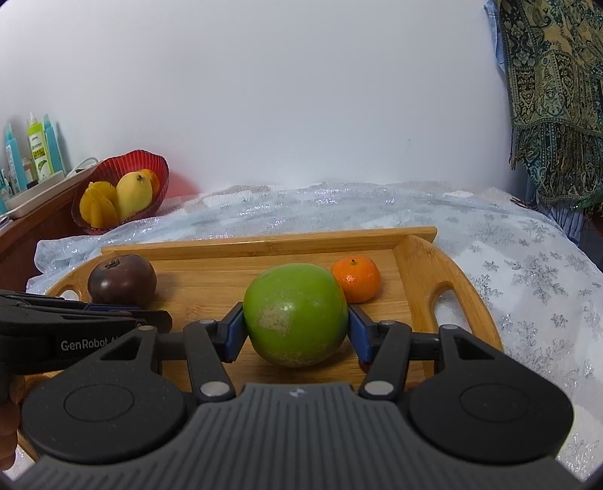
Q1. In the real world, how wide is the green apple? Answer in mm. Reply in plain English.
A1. My estimate is 46 mm.

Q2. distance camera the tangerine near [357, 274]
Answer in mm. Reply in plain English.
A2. Looks like 188 mm.

